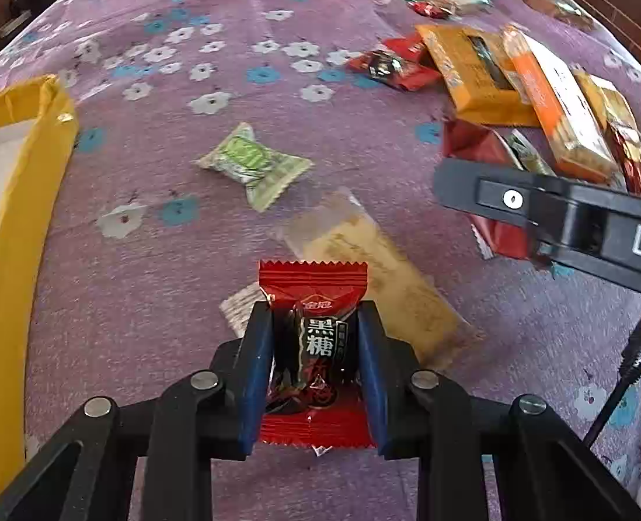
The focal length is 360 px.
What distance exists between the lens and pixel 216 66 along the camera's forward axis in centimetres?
22.6

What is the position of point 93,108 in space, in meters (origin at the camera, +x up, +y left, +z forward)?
(0.107, 0.168, 0.208)

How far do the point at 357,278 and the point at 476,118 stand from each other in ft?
0.488

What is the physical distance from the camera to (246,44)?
9.49 inches

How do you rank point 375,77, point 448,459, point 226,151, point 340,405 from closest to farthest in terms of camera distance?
1. point 448,459
2. point 340,405
3. point 226,151
4. point 375,77

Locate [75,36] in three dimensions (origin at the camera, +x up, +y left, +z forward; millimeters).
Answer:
(242, 277, 275)

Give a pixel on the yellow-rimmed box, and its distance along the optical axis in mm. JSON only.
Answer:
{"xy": [20, 163], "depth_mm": 129}

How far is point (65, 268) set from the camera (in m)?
0.149

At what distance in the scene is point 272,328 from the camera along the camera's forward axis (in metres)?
0.110

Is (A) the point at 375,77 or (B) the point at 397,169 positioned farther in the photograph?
(A) the point at 375,77

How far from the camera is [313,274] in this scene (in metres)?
0.121

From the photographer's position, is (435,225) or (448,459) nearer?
(448,459)

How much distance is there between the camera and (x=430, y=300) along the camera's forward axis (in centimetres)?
14.2

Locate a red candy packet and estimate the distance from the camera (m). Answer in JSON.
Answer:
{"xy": [312, 350], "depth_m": 0.106}

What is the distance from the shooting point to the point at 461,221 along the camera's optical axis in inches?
6.63

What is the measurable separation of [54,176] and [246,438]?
18.6cm

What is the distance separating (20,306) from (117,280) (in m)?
0.053

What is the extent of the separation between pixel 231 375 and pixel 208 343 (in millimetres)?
60

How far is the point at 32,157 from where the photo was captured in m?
0.137
